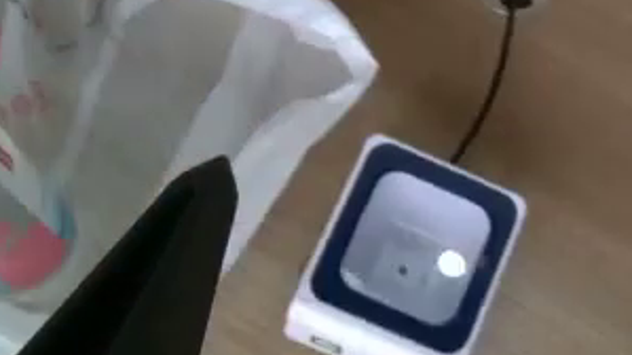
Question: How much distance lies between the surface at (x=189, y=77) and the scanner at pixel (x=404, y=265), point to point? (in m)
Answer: 0.183 m

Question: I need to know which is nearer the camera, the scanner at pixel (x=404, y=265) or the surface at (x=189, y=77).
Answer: the scanner at pixel (x=404, y=265)

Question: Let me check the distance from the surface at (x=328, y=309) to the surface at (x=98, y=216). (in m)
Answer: 0.147 m

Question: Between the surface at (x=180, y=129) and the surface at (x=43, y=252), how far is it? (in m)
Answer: 0.117 m

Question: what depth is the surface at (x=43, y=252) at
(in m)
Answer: 0.339 m

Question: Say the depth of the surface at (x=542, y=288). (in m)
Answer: 0.406 m

